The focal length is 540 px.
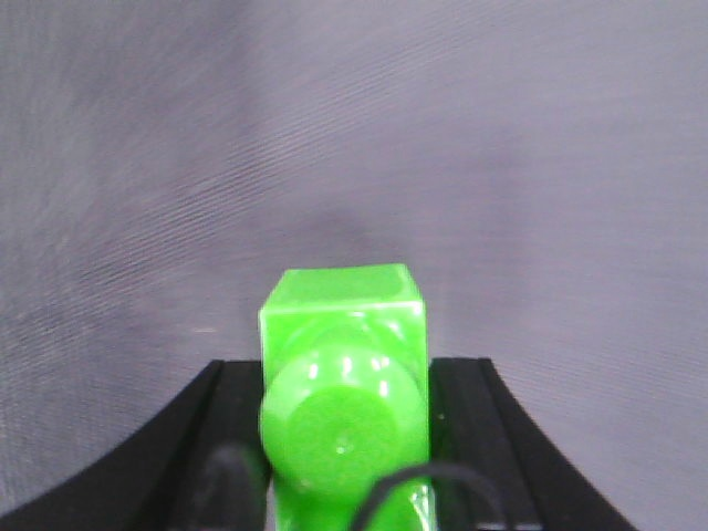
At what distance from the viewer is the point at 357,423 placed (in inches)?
3.52

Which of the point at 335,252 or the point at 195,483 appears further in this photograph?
the point at 335,252

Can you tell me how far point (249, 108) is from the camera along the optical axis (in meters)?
0.17

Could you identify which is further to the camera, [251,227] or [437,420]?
[251,227]

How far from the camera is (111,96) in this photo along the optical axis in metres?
0.17

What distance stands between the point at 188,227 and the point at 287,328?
8.5cm

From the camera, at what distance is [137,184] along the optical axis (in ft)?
0.56

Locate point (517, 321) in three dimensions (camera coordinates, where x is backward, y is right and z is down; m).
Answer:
(-0.175, 0.056, 0.026)

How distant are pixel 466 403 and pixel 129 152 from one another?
13.0 centimetres

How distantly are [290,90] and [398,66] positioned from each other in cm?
3.4

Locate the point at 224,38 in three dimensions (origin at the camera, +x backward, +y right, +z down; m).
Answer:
(-0.166, -0.035, -0.061)

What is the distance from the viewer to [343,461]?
0.09 meters

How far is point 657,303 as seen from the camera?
0.577ft

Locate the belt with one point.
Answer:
(333, 133)

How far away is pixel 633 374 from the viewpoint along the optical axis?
17.8 cm

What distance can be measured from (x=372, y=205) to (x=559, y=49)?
7.4 cm

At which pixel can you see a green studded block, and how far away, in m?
(344, 321), 0.097 m

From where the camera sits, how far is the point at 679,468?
0.18 metres
